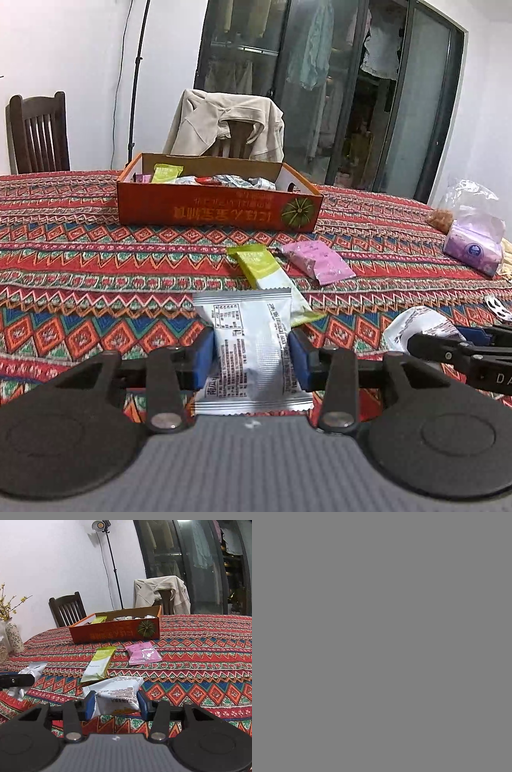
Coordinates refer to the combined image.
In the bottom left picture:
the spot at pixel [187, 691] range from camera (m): 0.212
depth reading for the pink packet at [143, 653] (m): 0.320
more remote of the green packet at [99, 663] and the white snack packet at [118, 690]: green packet
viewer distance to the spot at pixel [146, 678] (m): 0.262
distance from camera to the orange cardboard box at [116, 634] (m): 0.454
